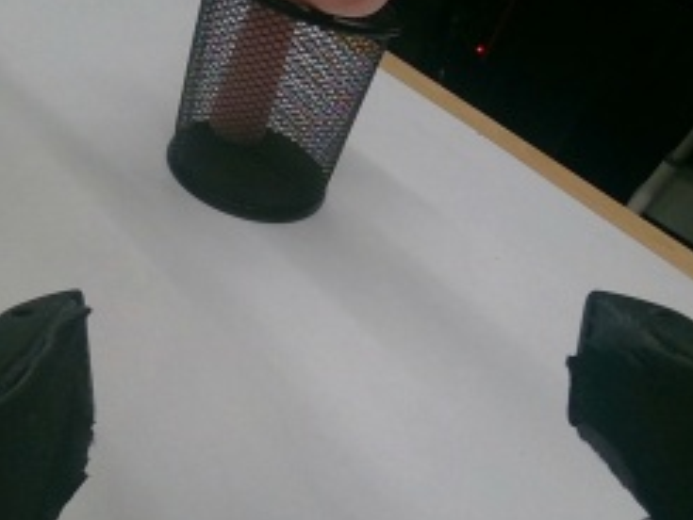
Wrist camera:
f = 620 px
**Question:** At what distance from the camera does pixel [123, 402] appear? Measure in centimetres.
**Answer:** 18.4 centimetres

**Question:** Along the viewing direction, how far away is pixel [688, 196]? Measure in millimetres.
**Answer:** 1595 millimetres

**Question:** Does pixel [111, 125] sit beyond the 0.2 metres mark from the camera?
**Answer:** yes

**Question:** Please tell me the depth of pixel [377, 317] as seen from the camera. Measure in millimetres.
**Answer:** 264 millimetres

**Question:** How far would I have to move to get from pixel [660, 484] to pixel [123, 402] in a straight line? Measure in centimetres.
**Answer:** 15.2 centimetres

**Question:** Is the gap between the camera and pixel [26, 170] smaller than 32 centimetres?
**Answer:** yes

